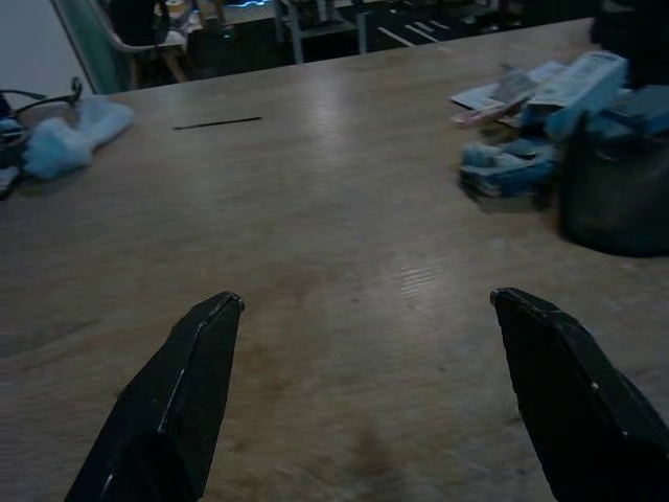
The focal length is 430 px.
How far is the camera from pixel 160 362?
0.245ft

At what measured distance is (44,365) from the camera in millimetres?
195

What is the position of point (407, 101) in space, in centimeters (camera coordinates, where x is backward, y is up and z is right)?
(-42.0, 14.4, 6.7)

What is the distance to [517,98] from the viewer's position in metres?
0.365

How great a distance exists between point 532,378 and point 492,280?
0.420ft

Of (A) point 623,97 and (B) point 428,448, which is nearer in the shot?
(B) point 428,448

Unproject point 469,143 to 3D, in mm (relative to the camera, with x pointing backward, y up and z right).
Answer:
(-306, 75, 93)

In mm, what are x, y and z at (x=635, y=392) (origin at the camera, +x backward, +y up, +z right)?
(-69, -23, 48)

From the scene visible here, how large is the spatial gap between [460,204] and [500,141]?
0.101 metres

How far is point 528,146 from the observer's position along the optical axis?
0.969ft

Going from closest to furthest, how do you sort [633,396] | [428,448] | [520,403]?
[633,396]
[520,403]
[428,448]

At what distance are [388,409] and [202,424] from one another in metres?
0.100

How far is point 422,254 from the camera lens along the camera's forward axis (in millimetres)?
233

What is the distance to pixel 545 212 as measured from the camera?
0.254 meters

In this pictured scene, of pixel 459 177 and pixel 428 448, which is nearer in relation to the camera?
pixel 428 448

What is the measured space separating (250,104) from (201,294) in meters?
0.298

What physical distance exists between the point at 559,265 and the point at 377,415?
0.125 metres

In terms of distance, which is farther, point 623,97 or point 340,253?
point 623,97

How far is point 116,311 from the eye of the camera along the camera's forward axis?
220 millimetres

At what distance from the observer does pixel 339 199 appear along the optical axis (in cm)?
28.8

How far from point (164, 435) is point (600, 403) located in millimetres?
68

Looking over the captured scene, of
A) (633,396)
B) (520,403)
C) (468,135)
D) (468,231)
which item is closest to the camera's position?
(633,396)

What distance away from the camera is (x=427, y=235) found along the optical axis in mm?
246
